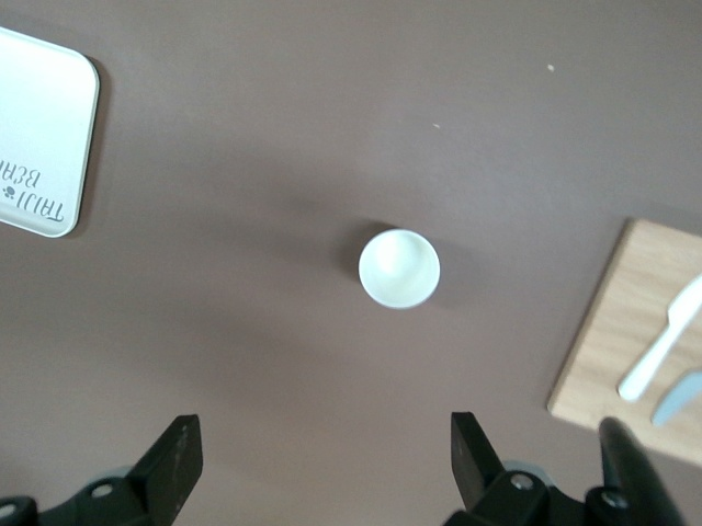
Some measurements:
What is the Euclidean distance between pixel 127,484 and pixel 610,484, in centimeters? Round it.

12

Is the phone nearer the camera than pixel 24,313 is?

not in the image

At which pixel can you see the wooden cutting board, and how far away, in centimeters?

643,339, 46 cm

